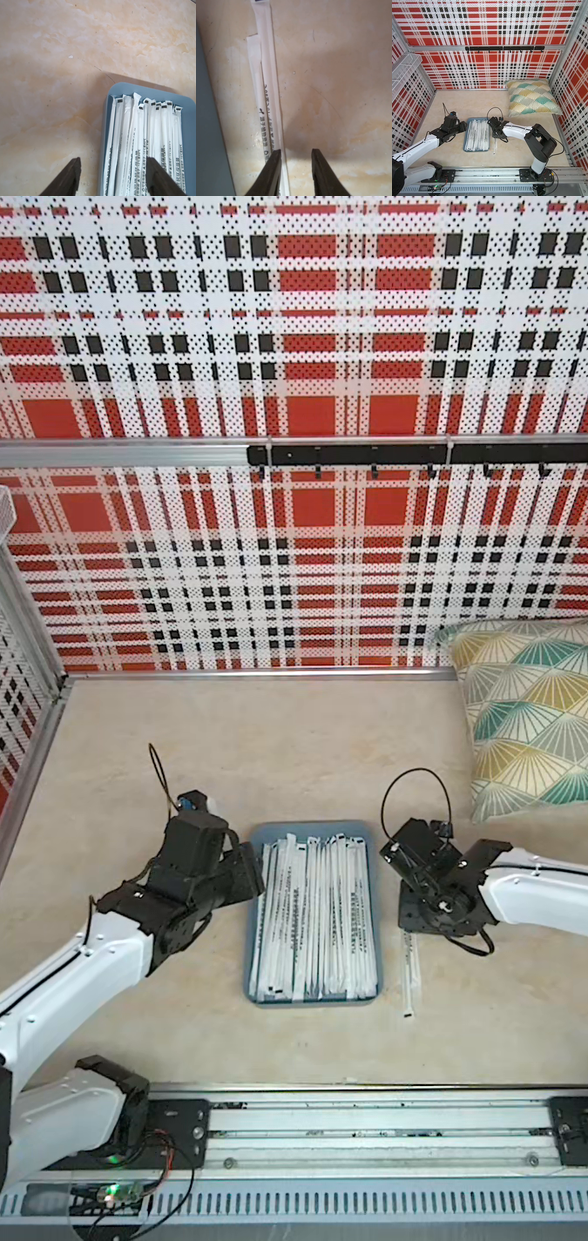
Compared with the fingertips, the storage box at (193, 126) sits off to the side by 16.2 centimeters to the right.
